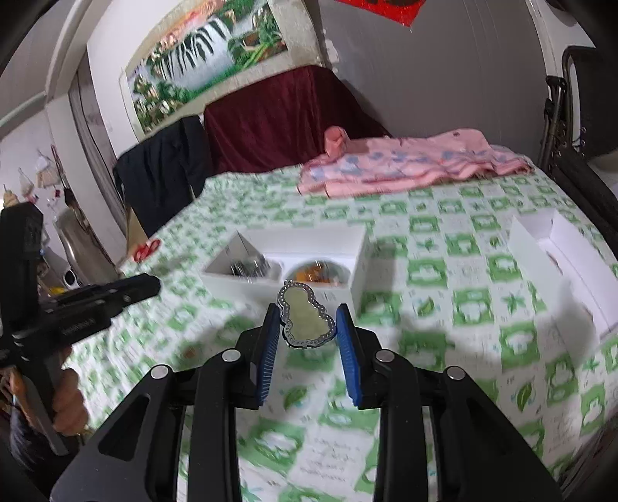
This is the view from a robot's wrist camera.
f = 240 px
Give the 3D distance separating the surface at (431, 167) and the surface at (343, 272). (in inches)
11.3 in
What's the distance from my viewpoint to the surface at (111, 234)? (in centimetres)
205.8 cm
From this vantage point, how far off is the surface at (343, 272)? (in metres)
0.259 m
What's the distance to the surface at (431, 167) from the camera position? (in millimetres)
378 mm
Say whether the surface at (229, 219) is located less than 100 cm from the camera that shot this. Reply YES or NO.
YES
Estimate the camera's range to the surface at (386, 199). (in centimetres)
37.4 cm
